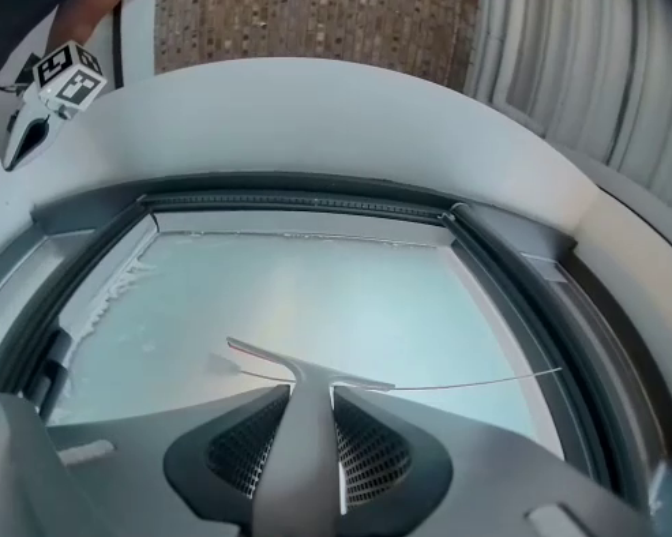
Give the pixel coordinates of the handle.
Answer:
[299,443]

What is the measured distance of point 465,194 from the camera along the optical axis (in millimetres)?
521

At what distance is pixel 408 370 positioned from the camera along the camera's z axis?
0.799ft

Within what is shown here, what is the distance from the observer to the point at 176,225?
0.407 metres

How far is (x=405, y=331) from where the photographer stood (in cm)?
29.1

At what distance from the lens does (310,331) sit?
0.885 ft

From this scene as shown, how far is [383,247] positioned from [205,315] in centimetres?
37.9

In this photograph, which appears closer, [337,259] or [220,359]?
[220,359]

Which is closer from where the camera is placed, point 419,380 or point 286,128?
point 419,380

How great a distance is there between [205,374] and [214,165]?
18.23 inches

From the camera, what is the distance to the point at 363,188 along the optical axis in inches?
18.09

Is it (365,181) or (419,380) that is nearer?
(419,380)

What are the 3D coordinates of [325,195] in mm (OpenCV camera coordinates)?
(-22, -157, 434)

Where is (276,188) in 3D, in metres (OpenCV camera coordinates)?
(-0.131, -0.180, 0.438)

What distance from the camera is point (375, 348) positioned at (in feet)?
0.863

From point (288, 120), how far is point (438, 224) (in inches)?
16.18

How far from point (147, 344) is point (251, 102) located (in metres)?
0.489

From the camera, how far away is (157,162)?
15.38 inches
